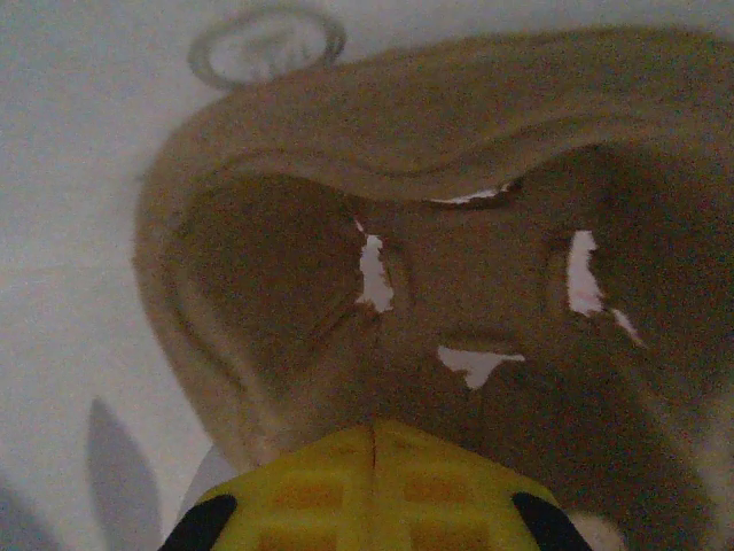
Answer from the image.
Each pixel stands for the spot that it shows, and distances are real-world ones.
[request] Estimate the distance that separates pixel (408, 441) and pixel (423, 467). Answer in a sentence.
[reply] A straight line from pixel (408, 441) to pixel (423, 467) would be 1.0 centimeters long.
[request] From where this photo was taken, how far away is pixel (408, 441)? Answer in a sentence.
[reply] As far as I can tell, pixel (408, 441) is 8.1 centimeters from the camera.
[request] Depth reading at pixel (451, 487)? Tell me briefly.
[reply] Pixel (451, 487) has a depth from the camera of 7.1 centimeters.
